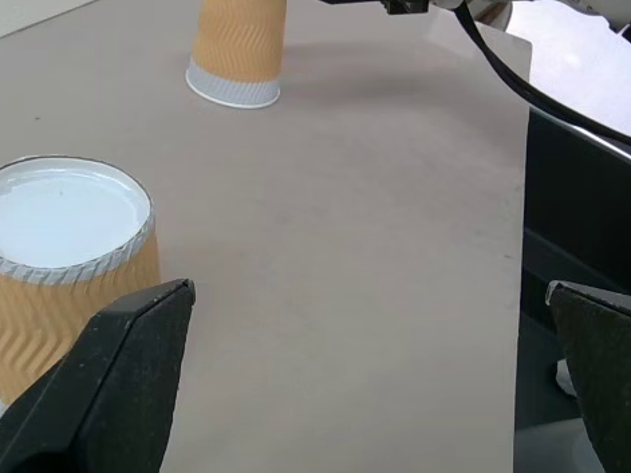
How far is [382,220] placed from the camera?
0.33 meters

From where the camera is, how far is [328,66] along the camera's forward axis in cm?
47.2

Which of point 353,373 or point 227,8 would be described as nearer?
point 353,373

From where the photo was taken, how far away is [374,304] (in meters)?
0.27

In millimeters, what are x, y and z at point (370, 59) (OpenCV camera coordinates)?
(51, -164, 503)

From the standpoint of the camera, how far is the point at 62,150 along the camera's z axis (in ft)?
1.00

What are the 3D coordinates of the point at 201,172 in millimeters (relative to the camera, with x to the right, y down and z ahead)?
(-67, -38, 320)

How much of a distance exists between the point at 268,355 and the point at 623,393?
173 millimetres

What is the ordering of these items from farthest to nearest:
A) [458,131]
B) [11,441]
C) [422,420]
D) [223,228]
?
[458,131] → [223,228] → [422,420] → [11,441]

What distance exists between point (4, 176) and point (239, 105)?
0.24 meters

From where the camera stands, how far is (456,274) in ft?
1.01

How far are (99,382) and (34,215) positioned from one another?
0.11 meters

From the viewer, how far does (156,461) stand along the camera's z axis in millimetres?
82

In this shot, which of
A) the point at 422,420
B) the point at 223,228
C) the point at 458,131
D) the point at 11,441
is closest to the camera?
the point at 11,441

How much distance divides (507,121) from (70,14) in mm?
374

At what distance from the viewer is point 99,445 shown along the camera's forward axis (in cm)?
6.2

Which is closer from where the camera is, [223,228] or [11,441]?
[11,441]

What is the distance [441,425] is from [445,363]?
3.5 centimetres

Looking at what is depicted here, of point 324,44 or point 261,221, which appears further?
point 324,44

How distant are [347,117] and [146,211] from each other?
0.896 feet

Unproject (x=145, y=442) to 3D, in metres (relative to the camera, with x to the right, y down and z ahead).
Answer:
(-0.025, 0.030, 0.077)

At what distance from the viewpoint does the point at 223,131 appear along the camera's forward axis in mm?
358

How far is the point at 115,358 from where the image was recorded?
0.07 m
